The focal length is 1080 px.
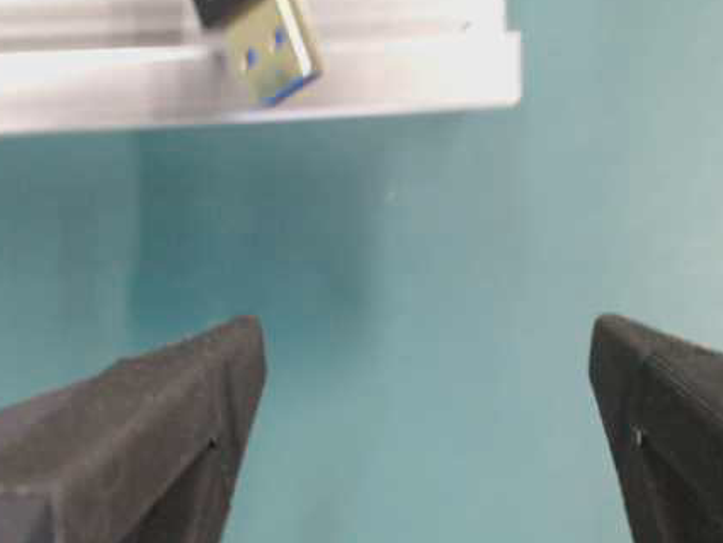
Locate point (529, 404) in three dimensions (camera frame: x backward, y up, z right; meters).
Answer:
(-0.208, -0.026, 0.033)

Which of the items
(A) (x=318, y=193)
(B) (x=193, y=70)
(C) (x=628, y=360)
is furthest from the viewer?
(A) (x=318, y=193)

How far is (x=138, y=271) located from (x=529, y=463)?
0.273 feet

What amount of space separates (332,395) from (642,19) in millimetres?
90

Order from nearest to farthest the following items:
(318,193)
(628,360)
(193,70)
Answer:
(628,360)
(193,70)
(318,193)

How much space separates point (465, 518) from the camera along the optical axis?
210 mm

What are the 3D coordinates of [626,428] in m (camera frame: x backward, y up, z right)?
(-0.142, -0.021, 0.035)

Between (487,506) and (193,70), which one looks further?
(487,506)

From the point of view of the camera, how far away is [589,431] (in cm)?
21.1

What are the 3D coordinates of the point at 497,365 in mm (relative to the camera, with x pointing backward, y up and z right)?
(-206, -18, 26)

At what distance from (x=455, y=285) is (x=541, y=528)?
0.173ft

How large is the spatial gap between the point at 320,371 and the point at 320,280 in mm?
17

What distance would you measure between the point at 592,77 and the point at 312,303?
0.218ft

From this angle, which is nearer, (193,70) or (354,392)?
(193,70)

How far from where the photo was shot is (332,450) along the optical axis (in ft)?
0.67

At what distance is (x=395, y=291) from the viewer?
201 millimetres

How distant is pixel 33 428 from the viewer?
11.1cm

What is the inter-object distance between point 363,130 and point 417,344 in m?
0.04

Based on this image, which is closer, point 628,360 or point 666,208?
point 628,360

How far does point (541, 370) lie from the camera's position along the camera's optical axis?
20.7 centimetres

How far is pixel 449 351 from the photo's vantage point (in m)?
0.20

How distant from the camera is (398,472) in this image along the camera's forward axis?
20.6 centimetres

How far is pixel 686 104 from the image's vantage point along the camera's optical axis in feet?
0.67
